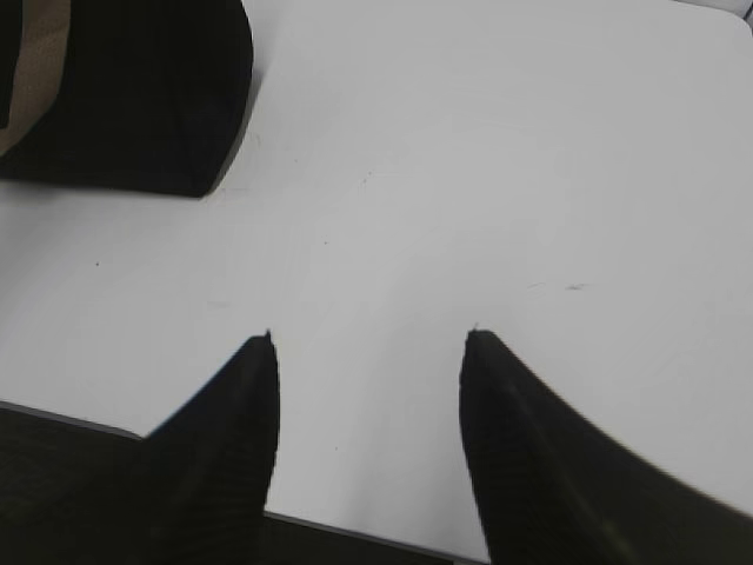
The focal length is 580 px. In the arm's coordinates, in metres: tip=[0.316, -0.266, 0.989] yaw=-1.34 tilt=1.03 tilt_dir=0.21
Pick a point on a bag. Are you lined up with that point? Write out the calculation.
Bag: pixel (126, 91)
Going straight down, the gripper lands at: (352, 550)
Offset right in the picture ≈ -0.146 m
Offset up in the picture ≈ 0.253 m
Picture right, in the arm's axes = (cos(yaw), sin(yaw)) = (cos(-1.34), sin(-1.34)) = (0.229, -0.973)
Picture up, in the arm's axes = (-sin(yaw), cos(yaw)) = (0.973, 0.229)
Move = offset right · picture right + offset up · picture up = -0.146 · (0.229, -0.973) + 0.253 · (0.973, 0.229) = (0.213, 0.200) m
New position = tip + move = (0.316, -0.266) + (0.213, 0.200) = (0.529, -0.066) m
Distance to move = √(0.213² + 0.200²) = 0.292 m
Lined up (within 0.02 m)? 0.292 ≥ 0.02, so no
